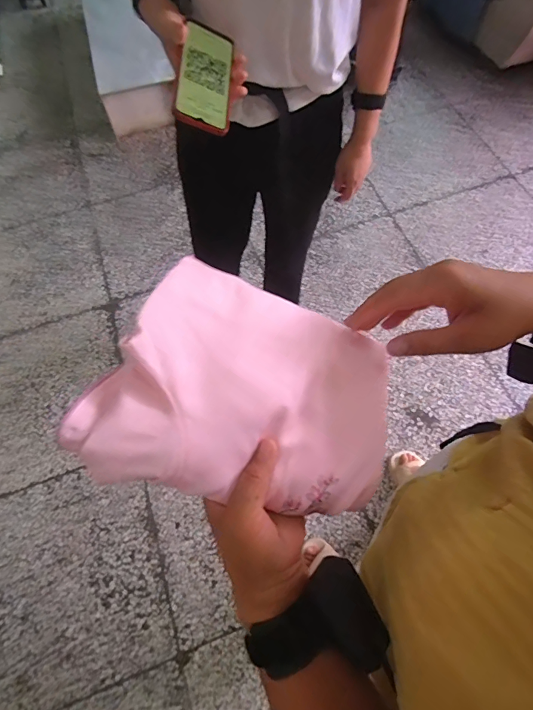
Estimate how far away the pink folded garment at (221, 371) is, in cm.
31.2
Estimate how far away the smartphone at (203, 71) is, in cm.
56.0
